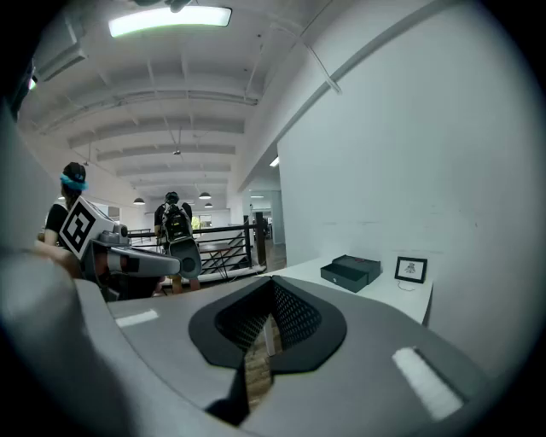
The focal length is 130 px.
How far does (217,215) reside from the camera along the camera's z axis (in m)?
4.902

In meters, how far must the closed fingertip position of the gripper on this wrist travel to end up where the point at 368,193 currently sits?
0.777

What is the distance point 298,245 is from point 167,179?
6.029m

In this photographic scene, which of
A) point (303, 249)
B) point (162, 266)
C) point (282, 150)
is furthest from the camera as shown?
point (282, 150)

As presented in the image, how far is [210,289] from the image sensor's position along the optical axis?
2.66 inches

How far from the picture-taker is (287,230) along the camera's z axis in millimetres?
1465

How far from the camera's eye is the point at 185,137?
285.8cm

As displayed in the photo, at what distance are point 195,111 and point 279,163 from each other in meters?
2.497

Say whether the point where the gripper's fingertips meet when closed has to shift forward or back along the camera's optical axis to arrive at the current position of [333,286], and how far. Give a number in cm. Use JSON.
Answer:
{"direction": "forward", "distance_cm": 44.5}

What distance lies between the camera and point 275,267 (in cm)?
261.5

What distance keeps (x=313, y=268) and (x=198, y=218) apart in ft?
16.647

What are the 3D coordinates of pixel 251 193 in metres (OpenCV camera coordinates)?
(-0.841, -0.775, 4.670)

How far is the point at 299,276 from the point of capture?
725 millimetres

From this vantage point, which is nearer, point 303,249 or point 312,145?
point 312,145

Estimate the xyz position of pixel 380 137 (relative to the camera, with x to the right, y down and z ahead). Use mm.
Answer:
(579, -415, 519)

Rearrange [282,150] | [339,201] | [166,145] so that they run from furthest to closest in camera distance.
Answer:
[166,145]
[282,150]
[339,201]

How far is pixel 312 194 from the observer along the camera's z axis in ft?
3.495

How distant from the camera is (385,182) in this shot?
0.541 metres

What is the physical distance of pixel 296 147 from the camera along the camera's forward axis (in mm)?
1225

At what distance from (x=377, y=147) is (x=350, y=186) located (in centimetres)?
28.5

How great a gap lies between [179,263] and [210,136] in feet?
13.527

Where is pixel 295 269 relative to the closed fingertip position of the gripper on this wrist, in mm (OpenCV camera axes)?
(154, 324, 733)

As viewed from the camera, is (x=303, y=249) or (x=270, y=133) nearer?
(x=303, y=249)

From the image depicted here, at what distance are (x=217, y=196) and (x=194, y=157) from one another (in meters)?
1.784

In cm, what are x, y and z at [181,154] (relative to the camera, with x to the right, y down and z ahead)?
(-308.3, -197.6, 352.9)

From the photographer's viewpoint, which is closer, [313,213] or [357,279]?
[357,279]

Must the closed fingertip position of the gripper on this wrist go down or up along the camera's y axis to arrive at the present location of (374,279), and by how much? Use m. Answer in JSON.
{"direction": "down", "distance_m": 0.280}
